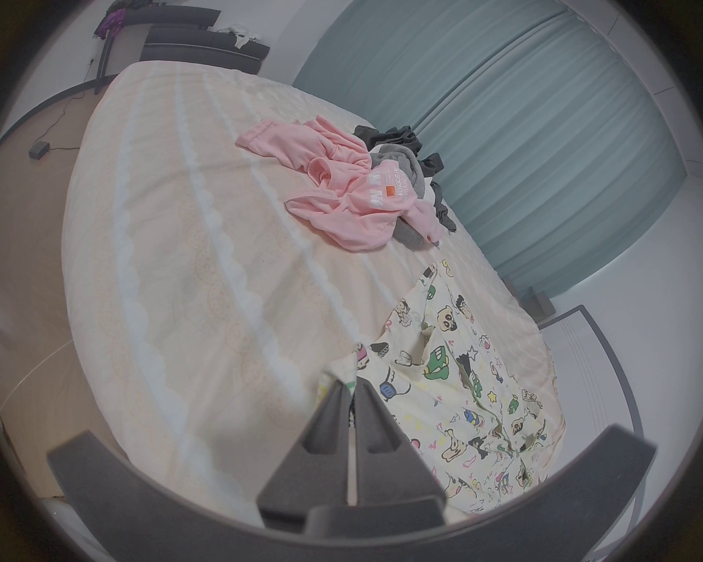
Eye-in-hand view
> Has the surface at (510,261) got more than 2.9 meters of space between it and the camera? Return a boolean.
false
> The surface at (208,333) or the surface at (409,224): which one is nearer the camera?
surface at (208,333)
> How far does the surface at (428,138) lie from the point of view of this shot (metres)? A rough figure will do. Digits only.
1.16
